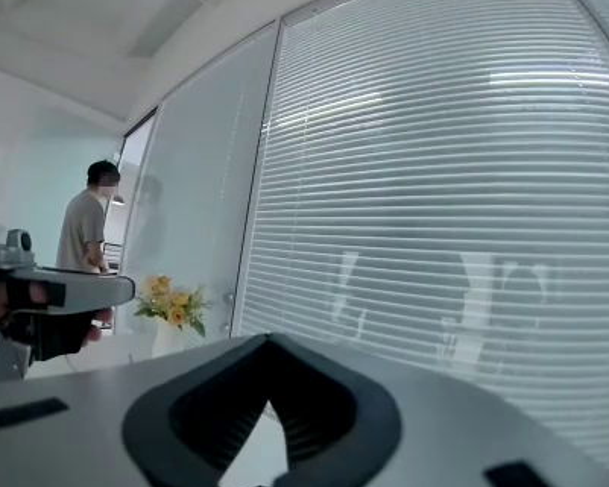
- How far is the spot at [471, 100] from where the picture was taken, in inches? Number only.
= 16.1
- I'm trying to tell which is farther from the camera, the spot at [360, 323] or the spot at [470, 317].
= spot at [360, 323]
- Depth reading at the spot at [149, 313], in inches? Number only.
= 18.9
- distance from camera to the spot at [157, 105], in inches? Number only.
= 52.1
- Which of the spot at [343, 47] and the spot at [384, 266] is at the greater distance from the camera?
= spot at [343, 47]
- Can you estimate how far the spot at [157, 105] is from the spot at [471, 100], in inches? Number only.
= 73.7
